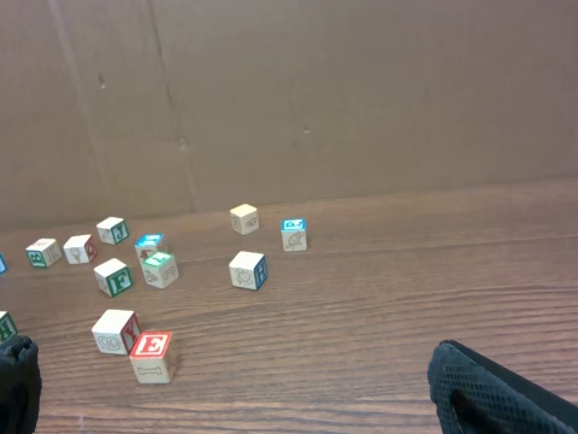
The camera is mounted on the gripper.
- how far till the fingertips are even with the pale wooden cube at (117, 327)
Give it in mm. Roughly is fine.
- 215 millimetres
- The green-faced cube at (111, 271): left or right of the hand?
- left
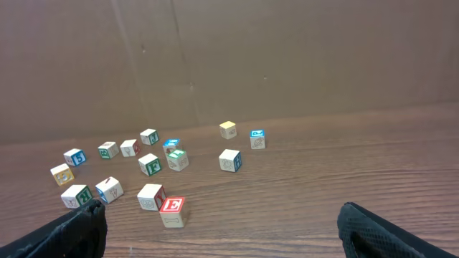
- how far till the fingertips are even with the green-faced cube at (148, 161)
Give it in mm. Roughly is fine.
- 314 millimetres
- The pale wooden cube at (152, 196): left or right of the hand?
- left
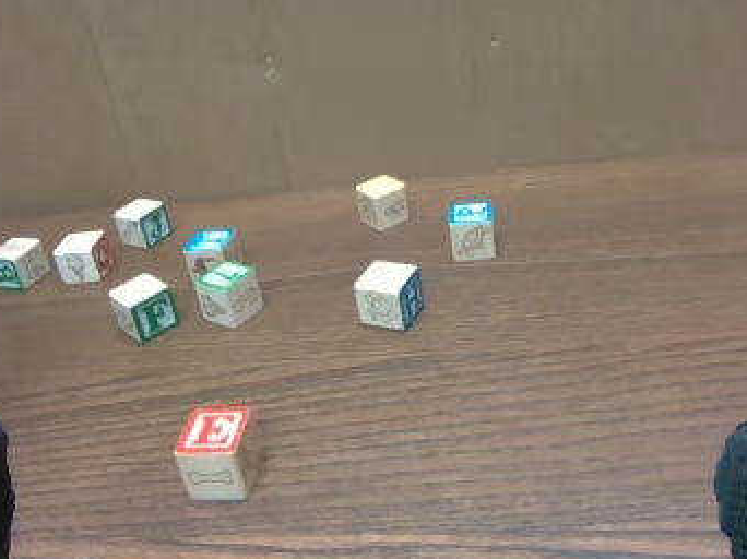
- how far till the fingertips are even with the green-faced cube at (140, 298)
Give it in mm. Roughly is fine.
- 314 millimetres
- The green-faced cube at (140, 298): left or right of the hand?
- left
